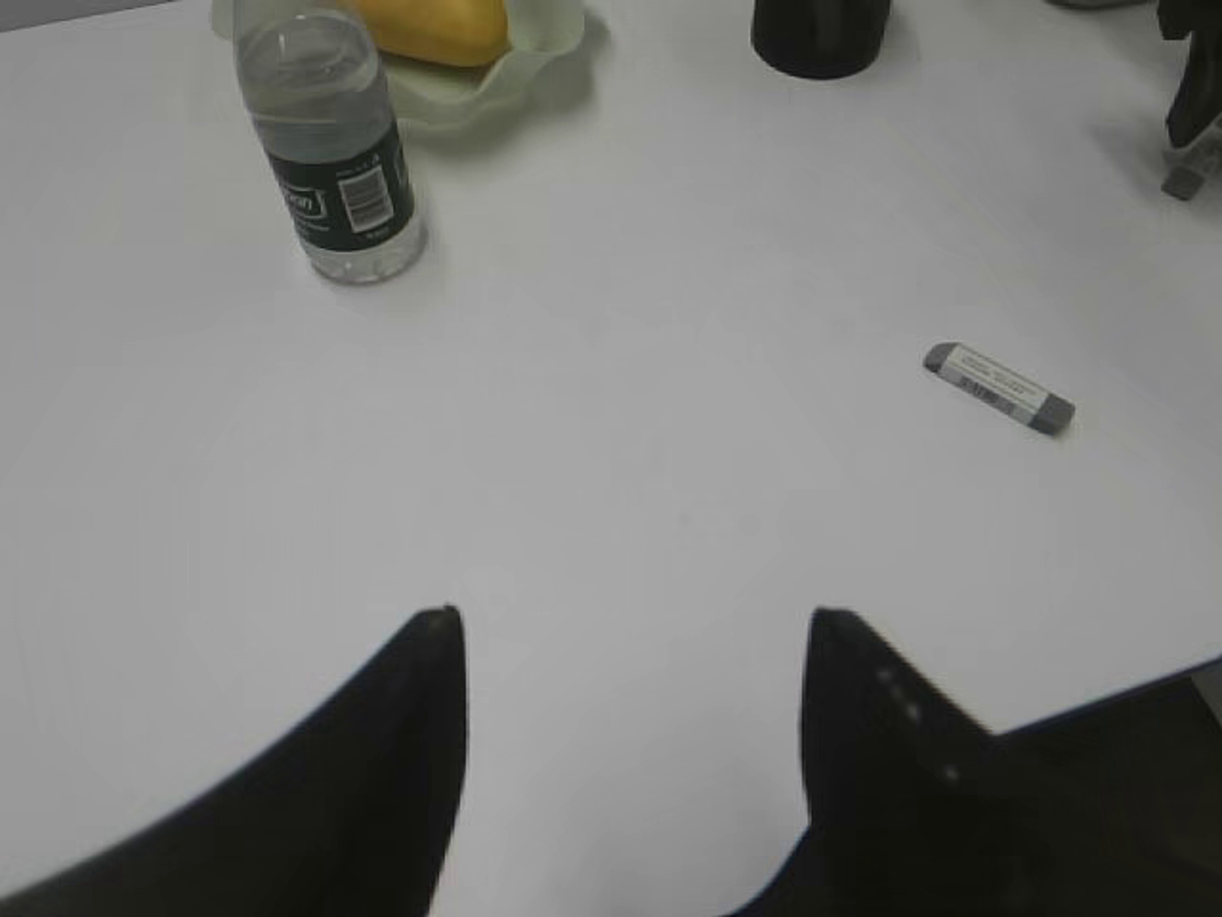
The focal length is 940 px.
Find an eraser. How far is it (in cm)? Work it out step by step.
Pixel: (969, 371)
Endpoints: (932, 350), (1067, 425)
Apparent size = sqrt((1067 - 932)^2 + (425 - 350)^2) = 154 px
Real size ≈ 6.5 cm
Distance from the camera = focal length * real size / apparent size = 940 * 6.5 / 154 = 39.7 cm
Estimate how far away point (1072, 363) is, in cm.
43.5
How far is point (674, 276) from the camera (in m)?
0.467
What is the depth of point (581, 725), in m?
0.343
